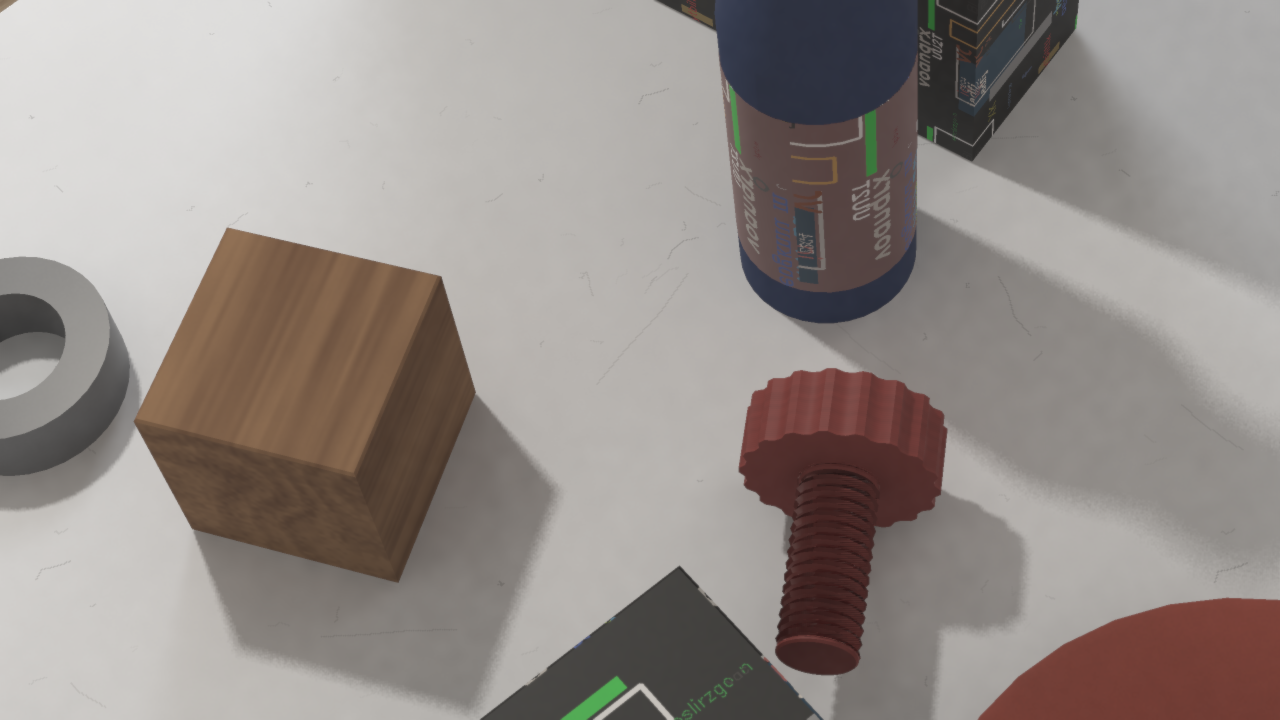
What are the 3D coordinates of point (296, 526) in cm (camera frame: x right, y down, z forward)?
(-8.3, 4.0, 59.3)

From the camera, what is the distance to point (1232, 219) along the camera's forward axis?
636 millimetres

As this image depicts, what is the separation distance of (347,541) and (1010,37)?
211 millimetres

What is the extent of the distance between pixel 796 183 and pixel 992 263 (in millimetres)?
80

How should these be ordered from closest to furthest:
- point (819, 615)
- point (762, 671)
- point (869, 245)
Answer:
point (762, 671) < point (819, 615) < point (869, 245)

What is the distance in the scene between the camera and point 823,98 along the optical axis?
0.550 m

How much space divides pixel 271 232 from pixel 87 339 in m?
0.062

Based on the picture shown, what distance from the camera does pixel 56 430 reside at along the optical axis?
61.9 centimetres

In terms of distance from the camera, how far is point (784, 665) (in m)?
0.583

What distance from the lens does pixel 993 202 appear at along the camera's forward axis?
646 millimetres

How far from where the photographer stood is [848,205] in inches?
23.10

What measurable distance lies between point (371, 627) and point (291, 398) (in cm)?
6.6

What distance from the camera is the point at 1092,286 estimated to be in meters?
0.630

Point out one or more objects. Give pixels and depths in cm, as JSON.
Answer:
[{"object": "block", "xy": [309, 403], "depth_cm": 56.7}]

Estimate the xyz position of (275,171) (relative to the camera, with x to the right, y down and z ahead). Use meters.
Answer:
(-0.100, -0.052, 0.673)

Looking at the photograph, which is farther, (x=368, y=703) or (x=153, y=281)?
(x=153, y=281)

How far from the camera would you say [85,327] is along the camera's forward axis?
2.064 feet

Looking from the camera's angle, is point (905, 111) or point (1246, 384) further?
point (1246, 384)
